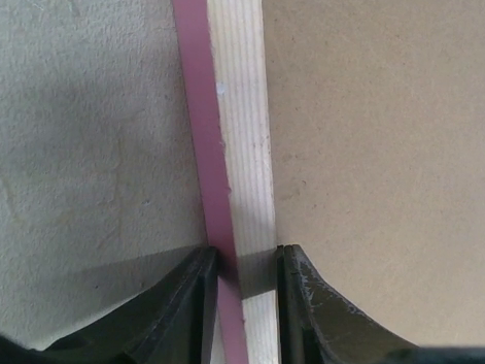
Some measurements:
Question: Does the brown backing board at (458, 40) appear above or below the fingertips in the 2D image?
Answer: The brown backing board at (458, 40) appears above the fingertips in the 2D image.

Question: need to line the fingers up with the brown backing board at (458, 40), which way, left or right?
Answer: Going by the photo, right.

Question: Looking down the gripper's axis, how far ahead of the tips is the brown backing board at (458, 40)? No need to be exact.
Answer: Around 88mm forward.

